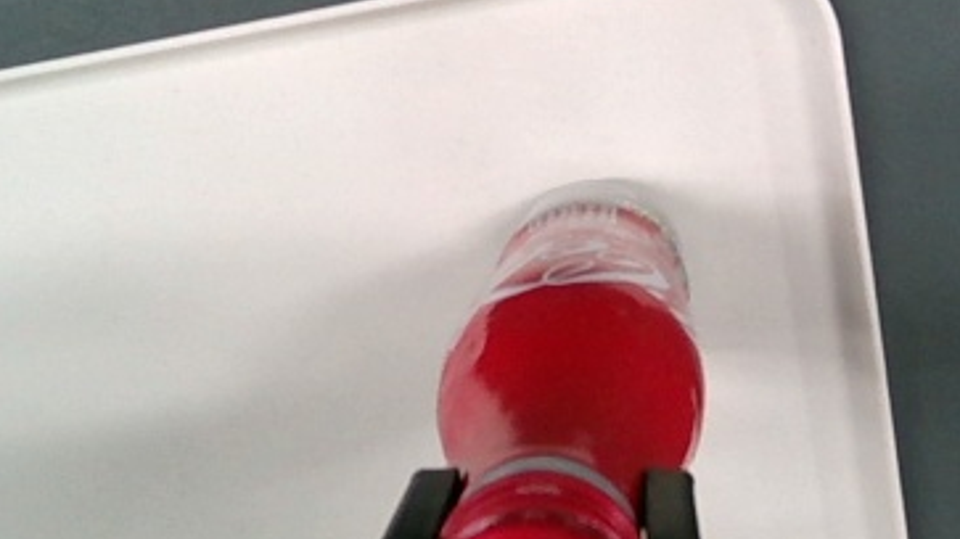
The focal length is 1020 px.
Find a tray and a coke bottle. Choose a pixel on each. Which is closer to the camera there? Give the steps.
Tray: at (99, 323), depth ~ 32.2 cm
Coke bottle: at (569, 395), depth ~ 16.7 cm
Depths: 16.7 < 32.2
Answer: coke bottle
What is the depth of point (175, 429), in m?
0.328
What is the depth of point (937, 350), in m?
0.319
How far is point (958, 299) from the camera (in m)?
0.315
